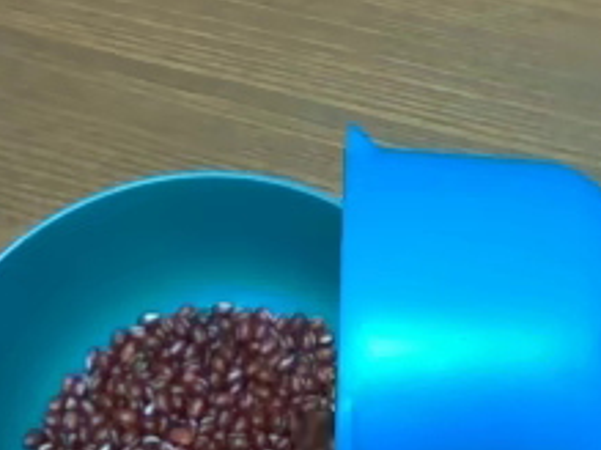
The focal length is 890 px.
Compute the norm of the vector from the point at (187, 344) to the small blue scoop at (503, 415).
about 0.232 m
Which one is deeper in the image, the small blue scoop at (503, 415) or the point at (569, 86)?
the point at (569, 86)
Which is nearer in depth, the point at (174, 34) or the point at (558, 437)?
the point at (558, 437)
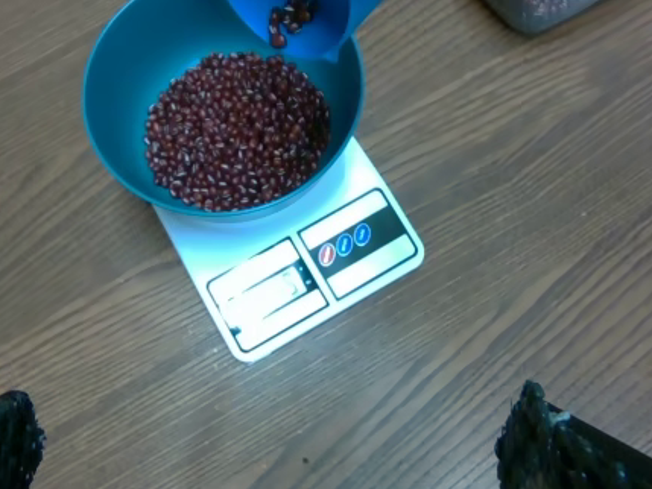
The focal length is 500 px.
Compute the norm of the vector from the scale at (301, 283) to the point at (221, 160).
about 0.099 m
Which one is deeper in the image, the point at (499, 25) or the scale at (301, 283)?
the point at (499, 25)
